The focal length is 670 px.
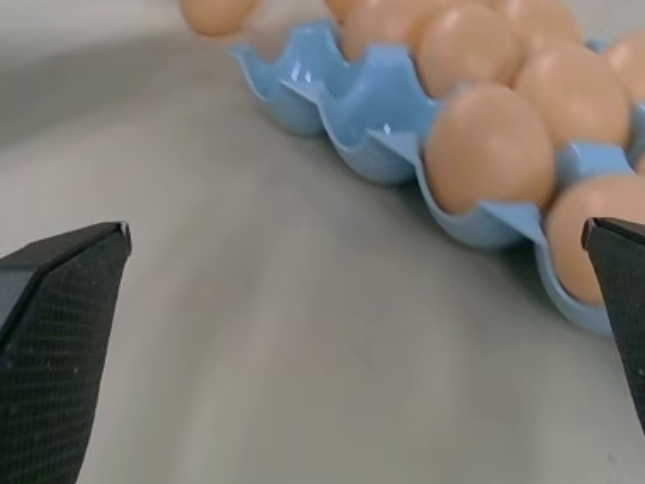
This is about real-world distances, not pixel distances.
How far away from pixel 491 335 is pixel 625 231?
0.118 metres

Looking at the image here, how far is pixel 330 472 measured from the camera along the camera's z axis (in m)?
0.169

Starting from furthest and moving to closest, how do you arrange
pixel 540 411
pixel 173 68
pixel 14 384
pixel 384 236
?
pixel 173 68 > pixel 384 236 > pixel 540 411 > pixel 14 384

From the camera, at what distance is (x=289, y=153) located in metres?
0.278

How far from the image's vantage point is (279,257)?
0.228 m

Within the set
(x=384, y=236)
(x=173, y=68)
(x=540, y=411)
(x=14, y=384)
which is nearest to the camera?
(x=14, y=384)

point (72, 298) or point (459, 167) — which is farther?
point (459, 167)

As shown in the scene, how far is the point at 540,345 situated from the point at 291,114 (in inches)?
5.23

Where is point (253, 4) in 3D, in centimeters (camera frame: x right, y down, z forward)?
(-3.8, -13.1, 36.1)

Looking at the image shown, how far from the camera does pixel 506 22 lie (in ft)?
0.929

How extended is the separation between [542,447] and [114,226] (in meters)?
0.131

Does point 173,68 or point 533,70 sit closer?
point 533,70

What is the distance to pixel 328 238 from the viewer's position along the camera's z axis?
0.238 m

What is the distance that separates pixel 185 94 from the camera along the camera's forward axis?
1.009 feet

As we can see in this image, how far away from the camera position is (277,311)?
20.9 centimetres

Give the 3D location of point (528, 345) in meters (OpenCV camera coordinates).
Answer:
(0.063, 0.031, 0.207)

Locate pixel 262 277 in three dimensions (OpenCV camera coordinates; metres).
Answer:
(-0.020, 0.011, 0.220)

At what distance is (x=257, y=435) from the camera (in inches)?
6.90

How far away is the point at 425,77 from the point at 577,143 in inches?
2.69

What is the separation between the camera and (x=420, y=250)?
0.238m

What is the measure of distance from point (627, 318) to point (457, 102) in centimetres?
14.4

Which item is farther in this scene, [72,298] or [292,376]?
[292,376]

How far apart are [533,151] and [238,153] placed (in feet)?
0.388
